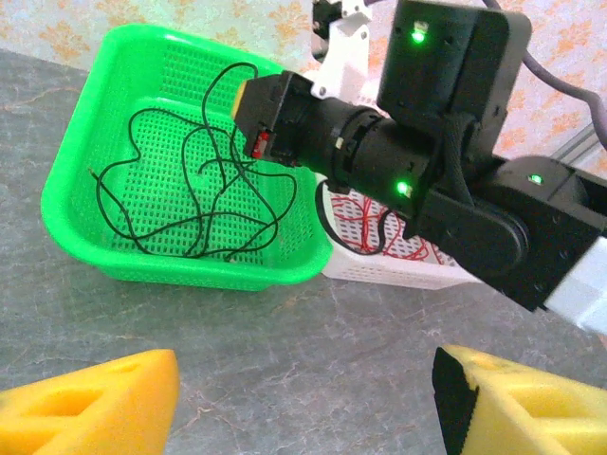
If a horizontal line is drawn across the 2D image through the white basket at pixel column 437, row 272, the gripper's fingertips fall below it.
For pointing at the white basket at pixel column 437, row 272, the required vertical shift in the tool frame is down.
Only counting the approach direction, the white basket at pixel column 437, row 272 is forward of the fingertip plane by 28 cm.
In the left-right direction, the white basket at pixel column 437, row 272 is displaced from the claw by 15 cm right.
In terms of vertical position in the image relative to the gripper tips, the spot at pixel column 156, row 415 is further down.
